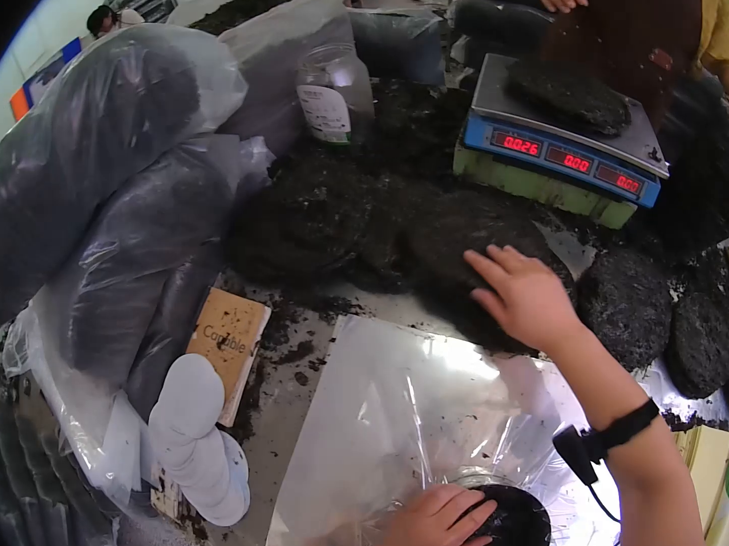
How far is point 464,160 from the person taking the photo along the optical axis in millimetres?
513

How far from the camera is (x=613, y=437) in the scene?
194 mm

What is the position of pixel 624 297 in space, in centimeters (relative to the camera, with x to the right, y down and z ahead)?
(40.9, 3.2, 36.7)

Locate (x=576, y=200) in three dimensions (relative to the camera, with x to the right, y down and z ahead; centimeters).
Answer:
(37.6, -14.2, 46.0)

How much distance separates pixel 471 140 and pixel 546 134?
0.12 meters

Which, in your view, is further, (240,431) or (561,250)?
(561,250)

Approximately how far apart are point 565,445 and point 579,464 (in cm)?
2.8

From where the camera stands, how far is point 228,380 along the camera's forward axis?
438mm

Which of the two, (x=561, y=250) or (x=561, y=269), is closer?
(x=561, y=269)

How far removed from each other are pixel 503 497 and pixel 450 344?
0.23 meters

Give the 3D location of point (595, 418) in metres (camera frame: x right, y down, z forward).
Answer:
(0.224, 0.143, 0.220)

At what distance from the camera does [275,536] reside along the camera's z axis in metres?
0.33

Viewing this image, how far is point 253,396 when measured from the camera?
1.458 ft

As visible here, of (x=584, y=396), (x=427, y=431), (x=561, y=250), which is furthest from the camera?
(x=561, y=250)

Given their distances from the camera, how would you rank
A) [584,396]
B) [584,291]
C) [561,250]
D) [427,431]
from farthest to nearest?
[561,250]
[584,291]
[427,431]
[584,396]

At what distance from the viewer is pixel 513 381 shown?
37.4 cm

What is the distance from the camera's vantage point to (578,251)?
0.46 m

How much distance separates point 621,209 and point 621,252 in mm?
90

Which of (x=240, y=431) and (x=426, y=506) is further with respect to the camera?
(x=240, y=431)

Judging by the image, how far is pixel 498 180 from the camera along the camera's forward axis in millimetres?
515

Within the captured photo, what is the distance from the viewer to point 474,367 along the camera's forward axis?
39.5 centimetres

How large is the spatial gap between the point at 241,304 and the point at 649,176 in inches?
27.63

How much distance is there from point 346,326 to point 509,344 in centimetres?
23.9
